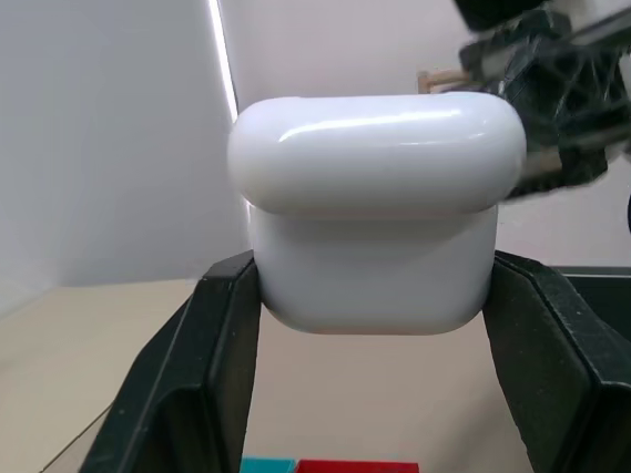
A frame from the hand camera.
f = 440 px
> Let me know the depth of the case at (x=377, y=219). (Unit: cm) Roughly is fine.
8 cm.
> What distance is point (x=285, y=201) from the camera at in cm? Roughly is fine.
7 cm.
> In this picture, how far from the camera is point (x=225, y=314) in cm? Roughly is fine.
7 cm.
